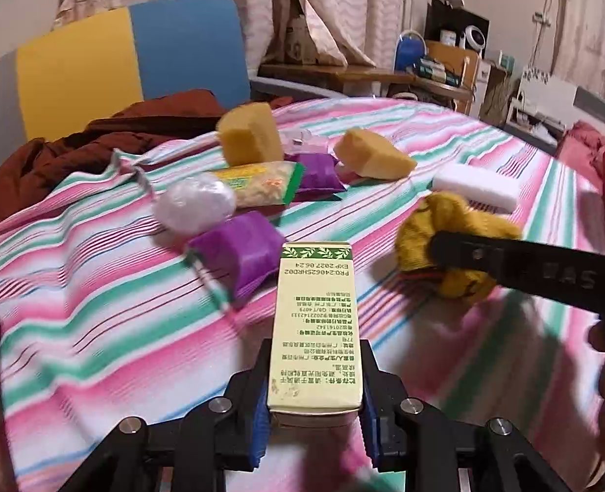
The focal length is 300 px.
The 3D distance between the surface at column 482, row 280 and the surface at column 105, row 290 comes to 24 centimetres.
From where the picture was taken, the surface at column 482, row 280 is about 15 centimetres away.
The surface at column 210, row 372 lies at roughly 14 centimetres from the camera.
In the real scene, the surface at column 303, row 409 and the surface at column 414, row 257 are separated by 12 centimetres, point to point.
